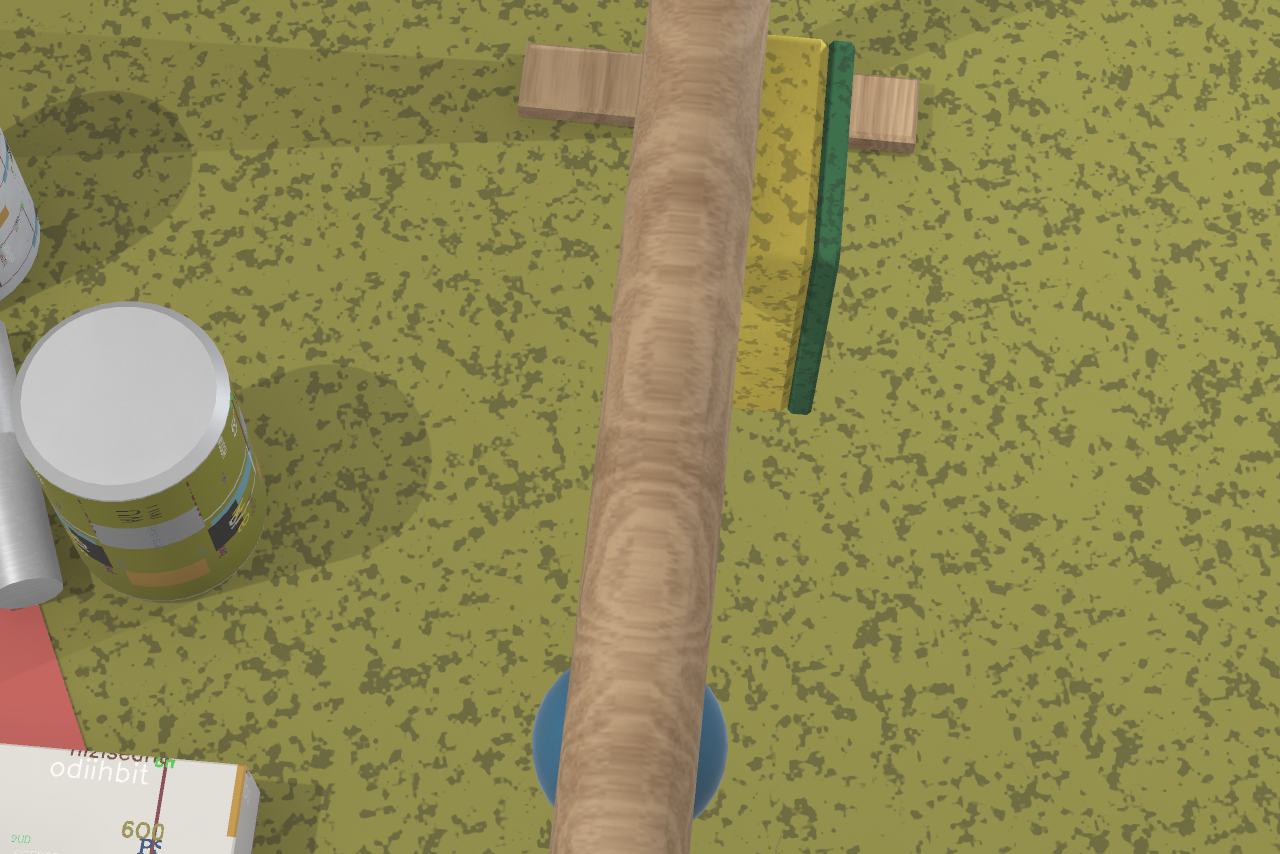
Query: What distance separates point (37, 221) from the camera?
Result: Seen from the camera, point (37, 221) lies at a depth of 989 millimetres.
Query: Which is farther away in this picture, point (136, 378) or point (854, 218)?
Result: Of point (136, 378) and point (854, 218), the more remote from the camera is point (854, 218).
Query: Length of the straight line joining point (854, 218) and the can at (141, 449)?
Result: A straight line from point (854, 218) to the can at (141, 449) would be 313 millimetres long.
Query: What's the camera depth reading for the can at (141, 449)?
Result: The can at (141, 449) sits 847 millimetres from the camera.
